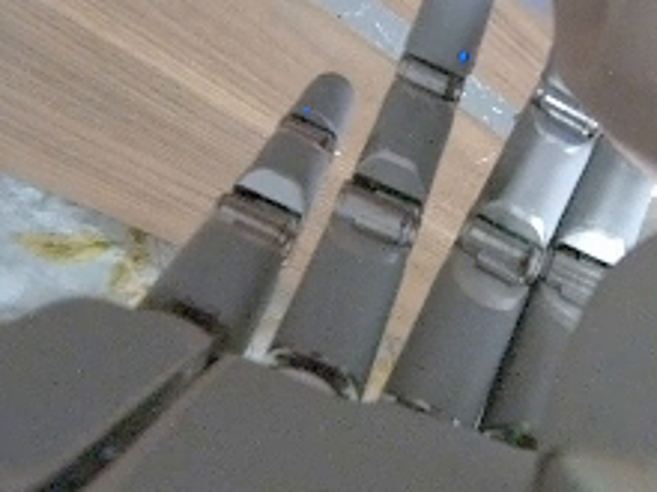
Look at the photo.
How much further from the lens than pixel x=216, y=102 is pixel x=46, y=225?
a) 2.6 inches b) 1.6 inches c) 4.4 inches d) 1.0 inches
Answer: c
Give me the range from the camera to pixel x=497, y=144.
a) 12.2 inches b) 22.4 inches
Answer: a
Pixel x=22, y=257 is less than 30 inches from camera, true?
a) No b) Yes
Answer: b
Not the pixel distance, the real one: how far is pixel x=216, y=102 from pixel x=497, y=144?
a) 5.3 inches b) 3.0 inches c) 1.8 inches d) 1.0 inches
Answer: a
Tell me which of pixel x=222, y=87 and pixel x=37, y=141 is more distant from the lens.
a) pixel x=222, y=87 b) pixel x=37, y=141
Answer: b
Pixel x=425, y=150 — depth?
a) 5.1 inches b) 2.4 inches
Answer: a
